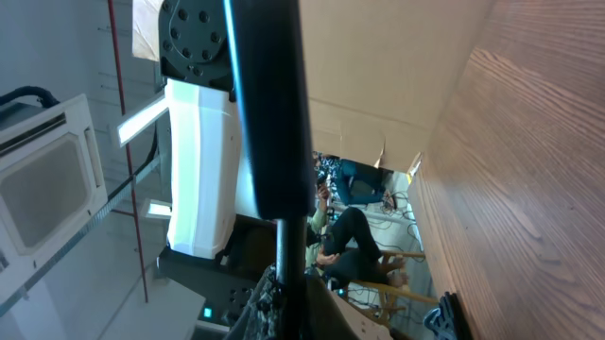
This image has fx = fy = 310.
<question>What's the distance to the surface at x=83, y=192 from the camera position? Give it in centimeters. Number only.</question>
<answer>245.4</answer>
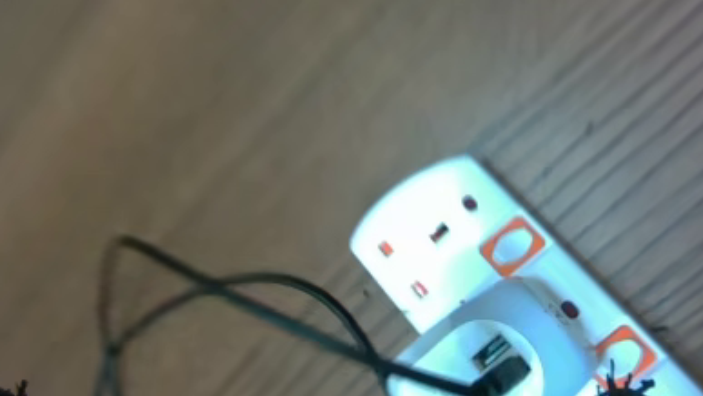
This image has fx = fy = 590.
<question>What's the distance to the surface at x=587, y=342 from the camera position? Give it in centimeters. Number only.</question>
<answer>20.5</answer>
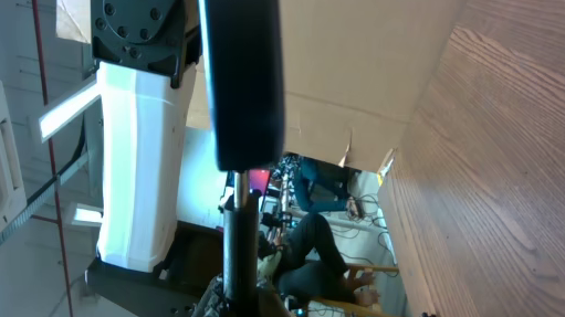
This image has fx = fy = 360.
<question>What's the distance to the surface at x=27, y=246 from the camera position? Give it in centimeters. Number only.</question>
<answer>355.8</answer>
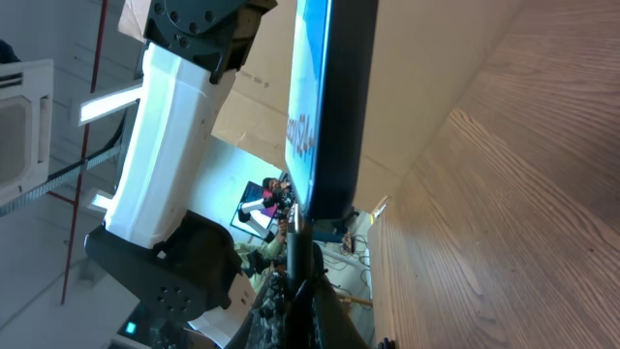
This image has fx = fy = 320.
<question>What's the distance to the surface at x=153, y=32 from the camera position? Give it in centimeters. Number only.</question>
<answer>21.9</answer>
